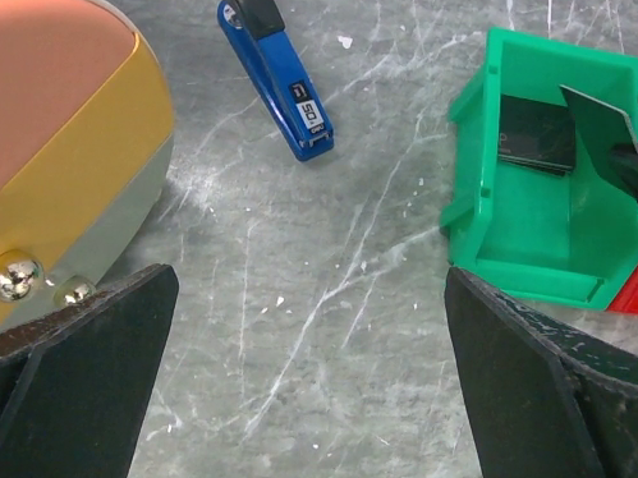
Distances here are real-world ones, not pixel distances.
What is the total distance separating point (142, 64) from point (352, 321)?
0.747 feet

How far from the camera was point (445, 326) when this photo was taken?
375 mm

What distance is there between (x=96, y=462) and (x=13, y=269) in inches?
5.55

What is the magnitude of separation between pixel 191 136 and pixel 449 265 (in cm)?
22.2

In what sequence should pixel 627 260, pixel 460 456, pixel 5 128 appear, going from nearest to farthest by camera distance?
pixel 5 128 < pixel 627 260 < pixel 460 456

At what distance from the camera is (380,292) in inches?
14.79

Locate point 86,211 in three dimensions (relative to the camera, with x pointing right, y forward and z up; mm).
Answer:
(-117, 253, 14)

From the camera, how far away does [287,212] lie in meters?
0.38

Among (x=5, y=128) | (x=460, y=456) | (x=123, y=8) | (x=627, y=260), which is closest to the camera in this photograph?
(x=5, y=128)

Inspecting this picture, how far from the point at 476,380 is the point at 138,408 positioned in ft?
0.28

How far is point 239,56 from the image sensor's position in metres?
0.40

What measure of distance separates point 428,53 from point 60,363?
404 mm

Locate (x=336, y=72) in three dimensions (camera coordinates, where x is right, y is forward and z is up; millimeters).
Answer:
(15, 410, 138)

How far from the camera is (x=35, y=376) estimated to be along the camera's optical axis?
83mm

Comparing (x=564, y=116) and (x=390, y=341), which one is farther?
(x=564, y=116)

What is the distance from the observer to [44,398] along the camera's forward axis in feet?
0.28

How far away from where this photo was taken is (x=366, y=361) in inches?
14.33

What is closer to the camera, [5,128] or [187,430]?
[5,128]

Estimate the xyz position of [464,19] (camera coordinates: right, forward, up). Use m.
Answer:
(0.130, 0.434, 0.196)

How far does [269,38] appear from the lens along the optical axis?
356 mm

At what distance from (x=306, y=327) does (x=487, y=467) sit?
251 millimetres

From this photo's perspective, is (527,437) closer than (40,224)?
Yes

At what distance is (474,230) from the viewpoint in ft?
1.05
